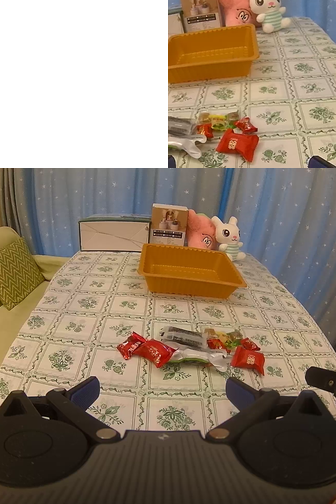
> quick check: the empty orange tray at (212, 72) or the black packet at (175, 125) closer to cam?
The black packet
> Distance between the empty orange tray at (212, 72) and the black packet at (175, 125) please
About 6.9 in
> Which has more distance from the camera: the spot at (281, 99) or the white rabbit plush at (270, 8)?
The white rabbit plush at (270, 8)
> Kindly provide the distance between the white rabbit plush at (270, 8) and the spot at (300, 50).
About 8.1 in
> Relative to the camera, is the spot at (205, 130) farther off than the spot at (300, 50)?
No
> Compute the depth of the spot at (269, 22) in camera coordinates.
About 27.8 in
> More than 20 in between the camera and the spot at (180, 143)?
No
